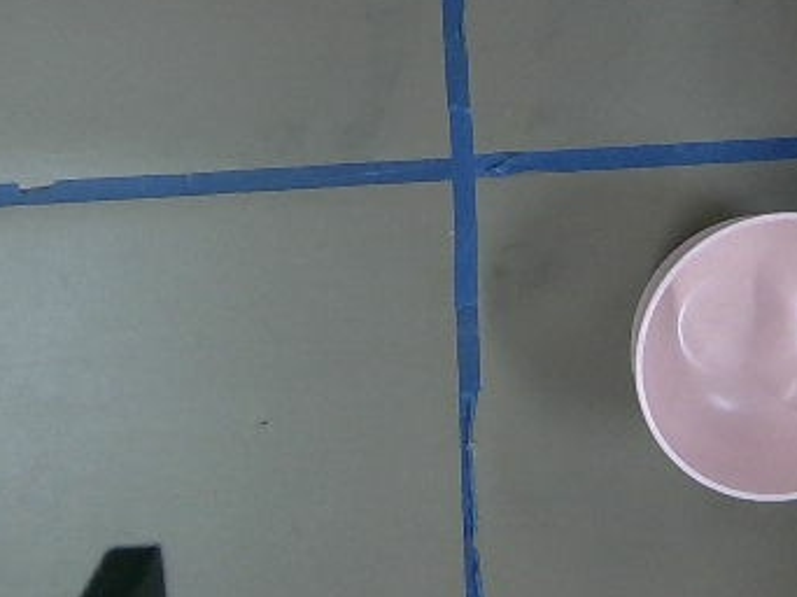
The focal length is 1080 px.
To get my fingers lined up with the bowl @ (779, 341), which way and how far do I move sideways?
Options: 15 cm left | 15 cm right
15 cm right
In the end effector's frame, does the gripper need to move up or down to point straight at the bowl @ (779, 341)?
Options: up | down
down
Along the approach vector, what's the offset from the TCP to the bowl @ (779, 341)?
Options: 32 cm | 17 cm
32 cm
